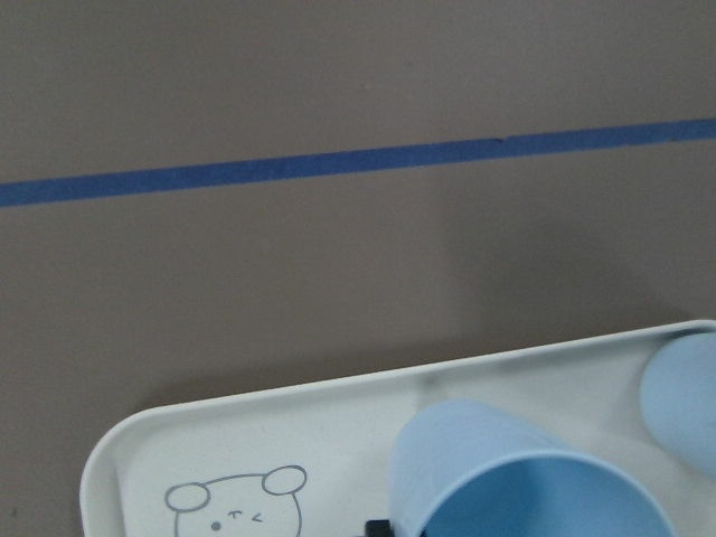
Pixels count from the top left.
From this vantage point, how far off is the spot at <186, 129>? In centimetres, please. Digits only. -> 22.6
Let me know the depth of the printed rabbit at <236, 507>. In centimetres, please. Digits only. -> 22.2
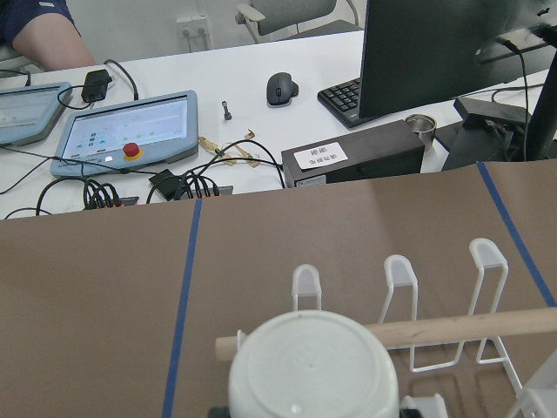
From this vantage point, how far off is the wooden peg at <470, 326>? In centimetres, please. Digits only. -> 23.5
Let me know the depth of the spot at <283, 19>. In centimetres, please. Digits only. -> 183.2
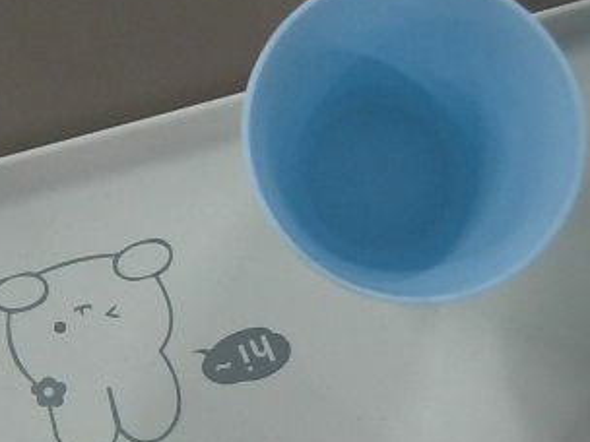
From this vantage point, how far off is the blue cup at <414, 132>? In centimetres, please. Digits only. -> 28.0
Let me know the depth of the spot at <377, 423>. In centimetres, please. Digits only. -> 28.0
